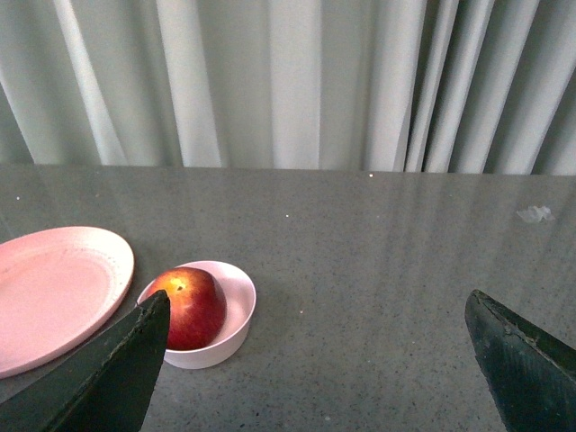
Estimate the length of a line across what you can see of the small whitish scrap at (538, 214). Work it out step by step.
Real size ≈ 5.6 cm
Edge pixels: (517, 214), (552, 214)
Apparent size = 552 - 517 = 35 px
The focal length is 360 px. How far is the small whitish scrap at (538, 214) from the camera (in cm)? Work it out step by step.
Distance from the camera = focal length × real size / apparent size = 360 × 5.6 / 35 = 57.6 cm
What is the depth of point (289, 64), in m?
0.607
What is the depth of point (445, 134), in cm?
64.0
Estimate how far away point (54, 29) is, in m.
0.615
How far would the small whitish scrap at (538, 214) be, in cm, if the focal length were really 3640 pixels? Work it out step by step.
Distance from the camera = focal length × real size / apparent size = 3640 × 5.6 / 35 = 582.4 cm
